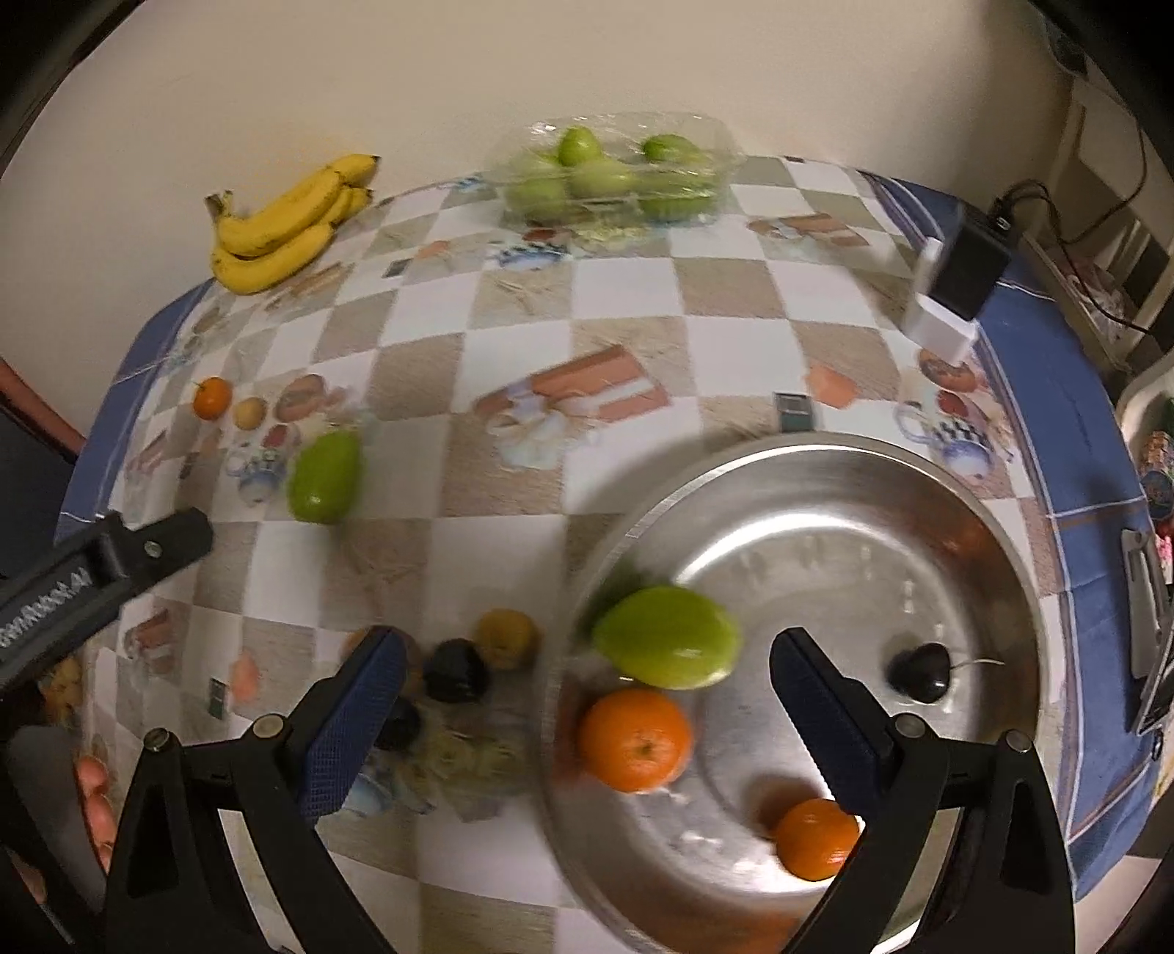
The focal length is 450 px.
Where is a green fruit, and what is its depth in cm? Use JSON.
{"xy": [666, 637], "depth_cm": 15.0}
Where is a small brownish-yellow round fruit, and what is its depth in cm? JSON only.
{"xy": [507, 637], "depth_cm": 16.9}
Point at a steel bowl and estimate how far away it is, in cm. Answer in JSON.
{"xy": [853, 541], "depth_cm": 18.1}
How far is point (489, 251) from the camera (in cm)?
29.5
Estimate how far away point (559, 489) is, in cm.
21.3
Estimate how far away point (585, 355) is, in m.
0.24
